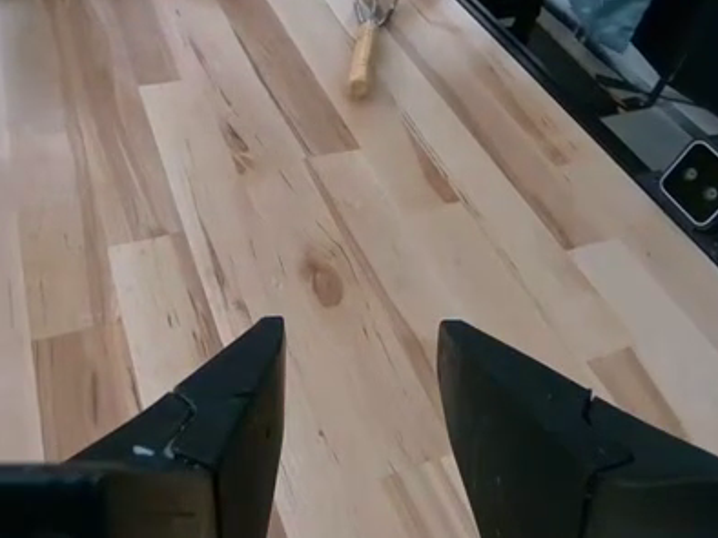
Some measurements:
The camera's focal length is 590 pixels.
Does the ray from the fingers go within 2 centimetres of the wooden handle at (361, 55)? Answer yes or no. Answer: No
What advance is still needed to bring the fingertips level with the wooden handle at (361, 55)? Answer: Approx. 39.4 centimetres
